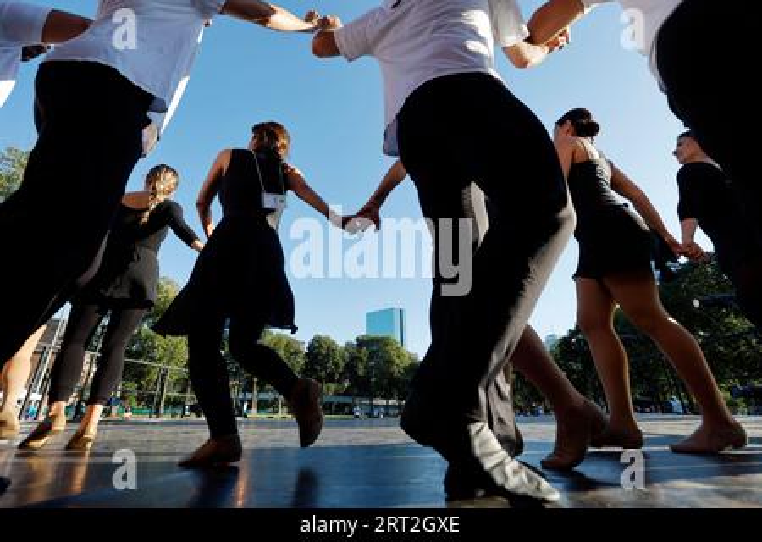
1. The black dress @ column 239, row 254 width?
0.37 m
2. Quick check: the black trousers @ column 507, row 251 wider than 0.15 m?
yes
3. Need the farther of the black trousers @ column 507, row 251 and the black dress @ column 239, row 254 from the camera.
the black dress
